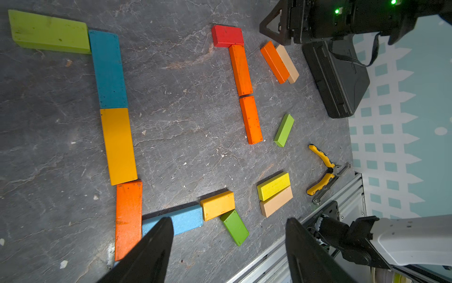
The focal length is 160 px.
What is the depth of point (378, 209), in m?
0.576
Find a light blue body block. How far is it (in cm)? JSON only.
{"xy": [104, 41], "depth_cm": 19.7}
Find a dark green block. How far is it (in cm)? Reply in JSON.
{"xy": [233, 222], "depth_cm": 28.4}
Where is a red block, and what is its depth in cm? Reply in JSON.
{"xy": [226, 35], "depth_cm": 29.2}
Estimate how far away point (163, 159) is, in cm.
24.1
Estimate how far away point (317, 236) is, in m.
0.417
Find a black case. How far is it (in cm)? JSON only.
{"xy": [341, 79], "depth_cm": 41.8}
